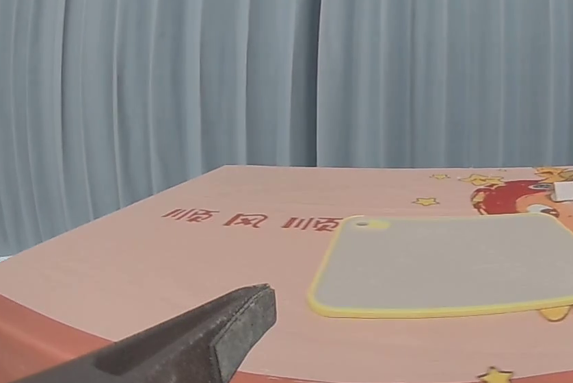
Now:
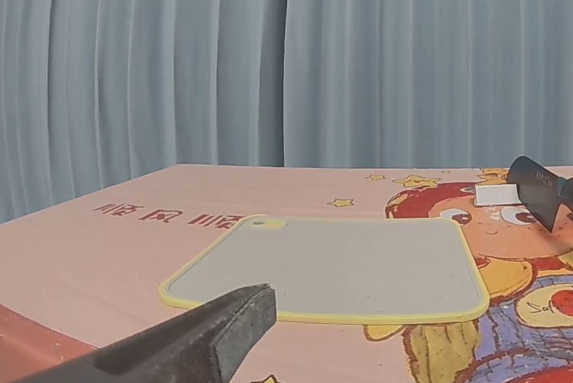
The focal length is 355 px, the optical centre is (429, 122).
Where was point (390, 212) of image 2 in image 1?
[479, 208]
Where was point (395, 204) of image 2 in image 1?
[479, 201]
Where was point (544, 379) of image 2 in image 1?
out of view
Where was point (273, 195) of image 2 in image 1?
[353, 196]
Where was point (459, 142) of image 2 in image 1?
[490, 143]
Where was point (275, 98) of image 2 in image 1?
[307, 99]
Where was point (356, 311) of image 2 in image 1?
[523, 298]
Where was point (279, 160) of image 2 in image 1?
[310, 161]
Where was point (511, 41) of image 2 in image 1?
[541, 44]
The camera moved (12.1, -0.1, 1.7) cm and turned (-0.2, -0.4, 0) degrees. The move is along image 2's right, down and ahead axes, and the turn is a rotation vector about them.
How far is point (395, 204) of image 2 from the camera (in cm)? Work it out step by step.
Same point in image 1: (479, 201)
Lens distortion: small
With the camera's turn undone = (479, 201) rotated by (0.2, 0.4, 0) degrees = (481, 200)
Parallax in x = 481 - 395 = 86 px
Pixels from centre = 481 - 429 = 52 px
Depth = (focal length × move right - pixels from centre × move ahead) / parallax = (355 × 12.1 - 52 × 1.7) / 86 = (4295.5 - 88.4) / 86 = 4207.1 / 86 = 48.9 cm
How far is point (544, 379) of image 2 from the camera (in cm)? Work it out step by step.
Same point in image 1: out of view, so can't triangulate
Depth ≈ 16.1 cm
